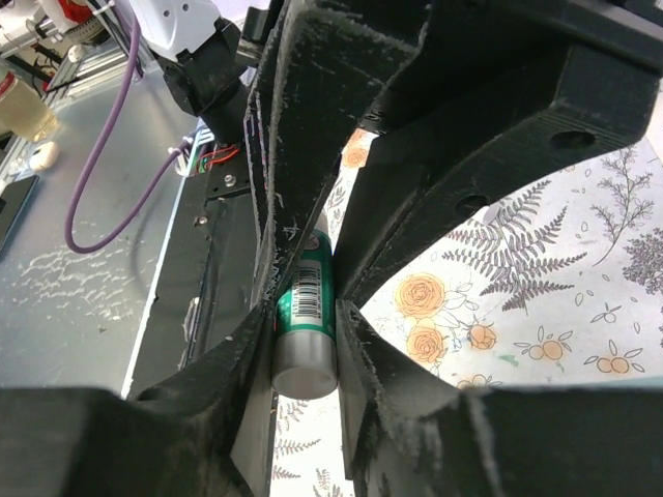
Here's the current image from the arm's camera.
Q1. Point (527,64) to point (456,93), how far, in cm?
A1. ~2.3 centimetres

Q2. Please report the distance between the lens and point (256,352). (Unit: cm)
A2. ~9.6 centimetres

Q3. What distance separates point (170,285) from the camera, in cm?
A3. ~45.1 centimetres

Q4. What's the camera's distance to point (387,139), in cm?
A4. ~14.5 centimetres

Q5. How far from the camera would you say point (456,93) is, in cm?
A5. ~11.1 centimetres

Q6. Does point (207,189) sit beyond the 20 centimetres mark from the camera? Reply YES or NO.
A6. YES

